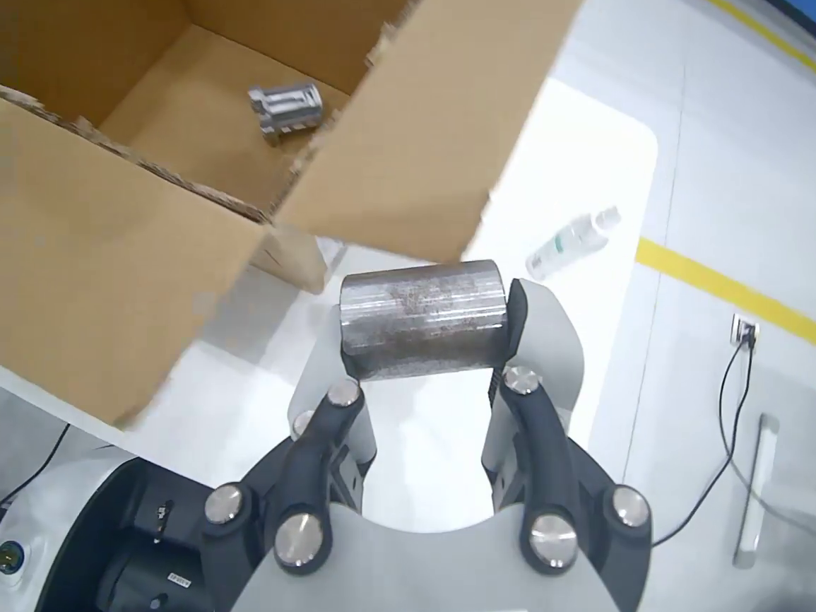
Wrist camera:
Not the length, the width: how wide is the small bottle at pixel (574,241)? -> Approximately 3.3 cm.
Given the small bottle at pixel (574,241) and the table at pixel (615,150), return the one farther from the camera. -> The table is farther.
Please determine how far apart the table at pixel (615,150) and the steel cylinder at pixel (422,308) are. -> They're about 46.4 cm apart.
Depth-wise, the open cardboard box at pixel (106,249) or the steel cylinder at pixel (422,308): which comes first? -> The steel cylinder is in front.
